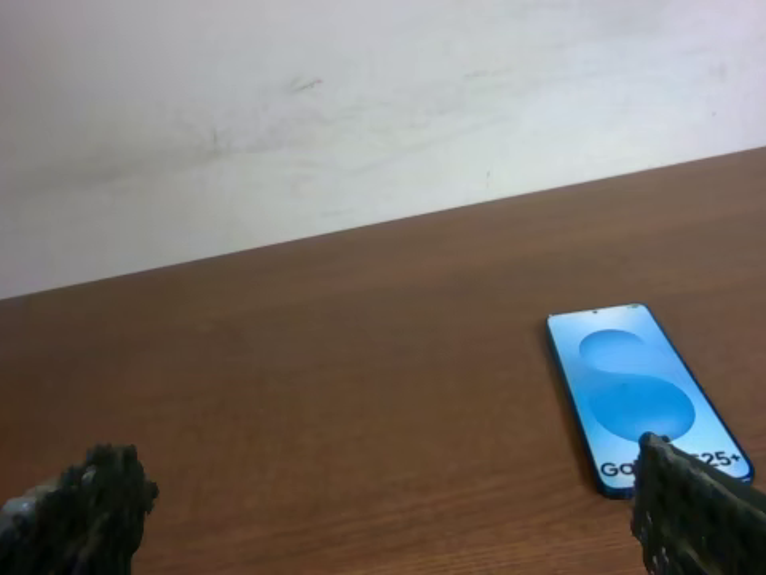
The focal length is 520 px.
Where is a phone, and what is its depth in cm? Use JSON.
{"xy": [635, 393], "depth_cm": 31.3}
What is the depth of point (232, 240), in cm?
63.3
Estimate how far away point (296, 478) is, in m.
0.318
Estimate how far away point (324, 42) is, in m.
0.531
